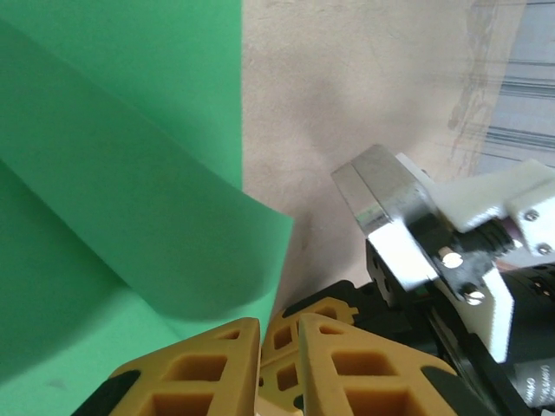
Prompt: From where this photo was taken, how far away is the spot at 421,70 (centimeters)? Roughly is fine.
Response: about 22 cm

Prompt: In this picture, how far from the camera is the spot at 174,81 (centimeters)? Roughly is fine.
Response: about 9 cm

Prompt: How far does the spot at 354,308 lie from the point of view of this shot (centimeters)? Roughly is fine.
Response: about 15 cm

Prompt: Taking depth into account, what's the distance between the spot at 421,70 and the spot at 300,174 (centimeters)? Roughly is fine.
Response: about 13 cm

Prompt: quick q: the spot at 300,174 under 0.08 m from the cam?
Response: no

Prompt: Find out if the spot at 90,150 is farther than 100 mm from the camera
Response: no

